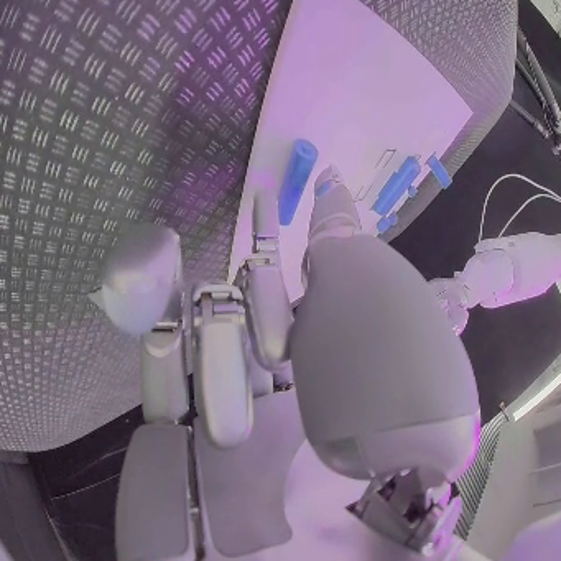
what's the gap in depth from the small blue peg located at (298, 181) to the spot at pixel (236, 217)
1.2 inches
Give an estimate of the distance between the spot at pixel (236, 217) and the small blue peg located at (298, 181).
2.0 inches
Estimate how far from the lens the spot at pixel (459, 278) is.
13.4 inches
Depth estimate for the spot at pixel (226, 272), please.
7.9 inches
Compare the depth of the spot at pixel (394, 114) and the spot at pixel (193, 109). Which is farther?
the spot at pixel (394, 114)
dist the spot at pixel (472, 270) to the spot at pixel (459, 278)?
1.2 inches
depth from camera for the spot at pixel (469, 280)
12.6 inches
